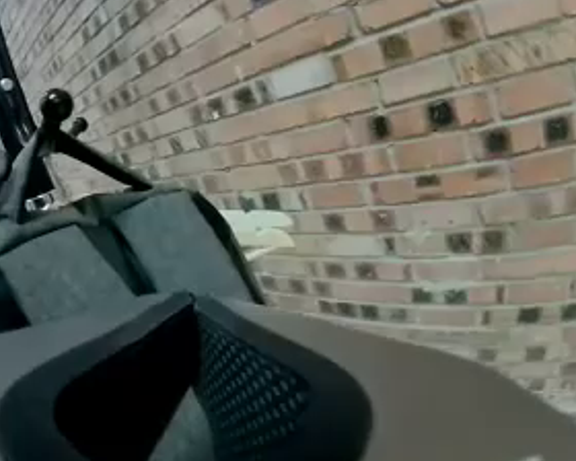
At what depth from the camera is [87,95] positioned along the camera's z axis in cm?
79.8

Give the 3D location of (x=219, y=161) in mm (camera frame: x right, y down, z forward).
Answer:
(-159, -159, 704)

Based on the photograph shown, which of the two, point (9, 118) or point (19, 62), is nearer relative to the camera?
point (9, 118)

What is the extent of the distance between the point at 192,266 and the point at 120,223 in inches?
2.61

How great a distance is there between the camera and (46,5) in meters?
0.65

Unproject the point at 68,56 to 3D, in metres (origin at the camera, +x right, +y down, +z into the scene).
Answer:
(-0.710, -0.553, 0.739)

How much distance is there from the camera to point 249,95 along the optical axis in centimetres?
57.5

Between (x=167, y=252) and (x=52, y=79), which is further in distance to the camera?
(x=52, y=79)

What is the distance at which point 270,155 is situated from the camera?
635mm

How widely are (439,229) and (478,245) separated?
3.03 inches

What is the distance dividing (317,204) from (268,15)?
1.255ft

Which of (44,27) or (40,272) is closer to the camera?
(40,272)

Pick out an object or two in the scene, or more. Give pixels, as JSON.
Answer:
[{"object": "bag", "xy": [105, 250]}]

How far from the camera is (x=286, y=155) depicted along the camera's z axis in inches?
24.38

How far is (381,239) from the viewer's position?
63.7 centimetres

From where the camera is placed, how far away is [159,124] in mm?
723

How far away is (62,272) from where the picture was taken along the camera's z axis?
16.0 cm

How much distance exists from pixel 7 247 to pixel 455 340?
31.44 inches
